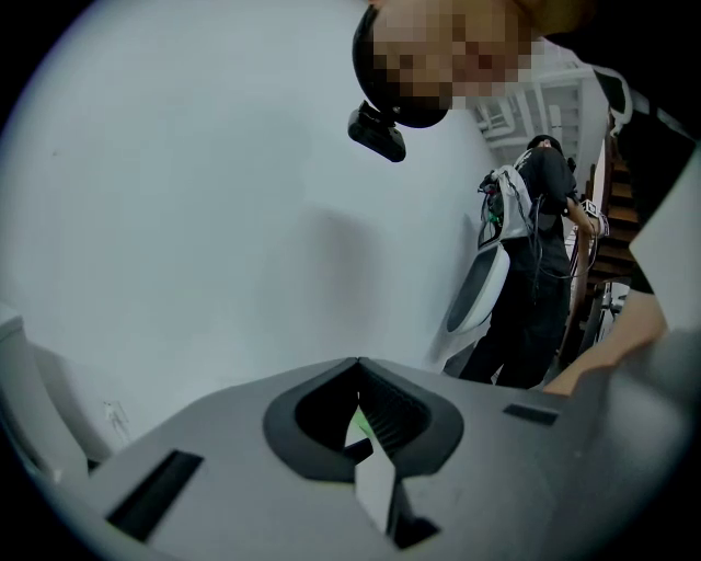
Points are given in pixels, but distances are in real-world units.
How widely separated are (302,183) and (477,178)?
4.281 ft

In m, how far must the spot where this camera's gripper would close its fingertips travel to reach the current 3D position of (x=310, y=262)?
0.306

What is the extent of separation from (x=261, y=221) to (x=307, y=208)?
10.6cm

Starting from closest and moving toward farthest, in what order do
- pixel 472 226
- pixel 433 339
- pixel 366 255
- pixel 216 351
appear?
pixel 216 351 → pixel 366 255 → pixel 433 339 → pixel 472 226

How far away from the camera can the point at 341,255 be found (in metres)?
0.423

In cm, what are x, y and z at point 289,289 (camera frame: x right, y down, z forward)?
(-14.6, 2.5, 36.2)

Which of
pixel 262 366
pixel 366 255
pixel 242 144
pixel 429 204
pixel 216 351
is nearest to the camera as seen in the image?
pixel 242 144

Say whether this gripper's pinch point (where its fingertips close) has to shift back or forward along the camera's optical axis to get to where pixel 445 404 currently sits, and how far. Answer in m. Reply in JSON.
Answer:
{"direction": "back", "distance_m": 0.058}

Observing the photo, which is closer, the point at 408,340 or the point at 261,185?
the point at 261,185

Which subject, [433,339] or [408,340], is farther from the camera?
[433,339]

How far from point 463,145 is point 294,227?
1.246 m

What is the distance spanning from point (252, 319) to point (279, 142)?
39.6cm

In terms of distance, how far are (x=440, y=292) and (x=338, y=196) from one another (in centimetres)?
66.8

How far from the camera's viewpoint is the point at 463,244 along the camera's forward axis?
0.865m

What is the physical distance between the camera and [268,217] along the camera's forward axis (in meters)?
0.310

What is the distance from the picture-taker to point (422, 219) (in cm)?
59.3

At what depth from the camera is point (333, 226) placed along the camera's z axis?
1.302ft

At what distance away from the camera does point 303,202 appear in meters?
0.345

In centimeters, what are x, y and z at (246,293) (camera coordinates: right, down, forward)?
(-22.3, 2.9, 31.0)

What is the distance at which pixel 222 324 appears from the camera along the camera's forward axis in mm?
289

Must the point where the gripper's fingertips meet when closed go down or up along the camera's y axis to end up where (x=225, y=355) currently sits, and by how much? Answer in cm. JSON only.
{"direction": "down", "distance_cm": 11.8}

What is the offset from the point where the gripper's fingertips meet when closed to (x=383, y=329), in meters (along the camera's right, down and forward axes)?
(0.100, 0.125, 0.457)

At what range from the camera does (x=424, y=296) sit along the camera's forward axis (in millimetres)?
683

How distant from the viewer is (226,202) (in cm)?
25.7

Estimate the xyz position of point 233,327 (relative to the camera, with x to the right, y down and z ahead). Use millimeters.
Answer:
(-258, 103, 302)

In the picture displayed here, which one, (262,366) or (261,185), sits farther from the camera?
(262,366)

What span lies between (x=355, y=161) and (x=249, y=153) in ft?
0.877
